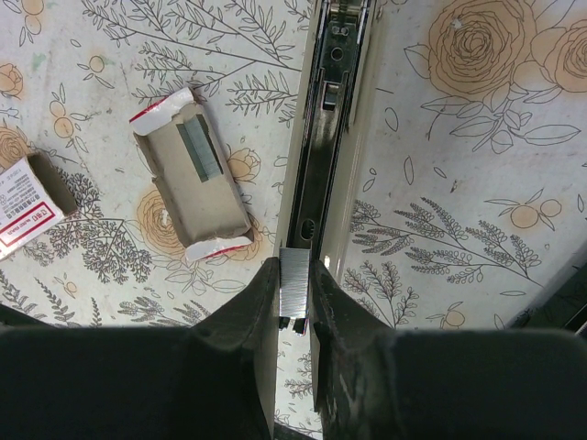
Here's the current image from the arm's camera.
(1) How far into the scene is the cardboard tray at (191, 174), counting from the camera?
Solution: approximately 18.8 cm
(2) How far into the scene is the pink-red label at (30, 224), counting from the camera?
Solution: approximately 20.2 cm
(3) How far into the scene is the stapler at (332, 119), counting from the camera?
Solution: approximately 13.8 cm
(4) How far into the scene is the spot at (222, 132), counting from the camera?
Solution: approximately 17.9 cm
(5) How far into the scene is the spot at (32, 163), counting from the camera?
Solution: approximately 19.4 cm
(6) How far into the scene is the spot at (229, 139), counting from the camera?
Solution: approximately 17.9 cm
